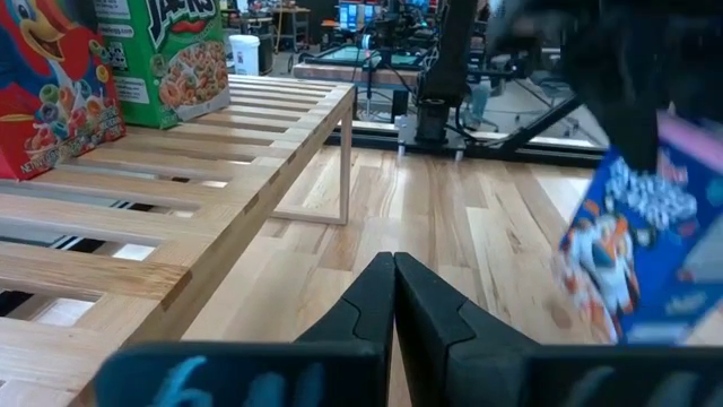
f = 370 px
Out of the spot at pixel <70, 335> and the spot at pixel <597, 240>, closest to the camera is the spot at pixel <70, 335>.
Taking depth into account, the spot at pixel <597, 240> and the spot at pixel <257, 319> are 25.9 cm apart.
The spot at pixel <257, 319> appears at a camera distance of 31.2 cm.
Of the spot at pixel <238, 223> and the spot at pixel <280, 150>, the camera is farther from the spot at pixel <280, 150>.
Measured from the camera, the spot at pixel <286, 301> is 33.4 cm away.
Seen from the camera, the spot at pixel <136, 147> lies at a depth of 19.0 cm.
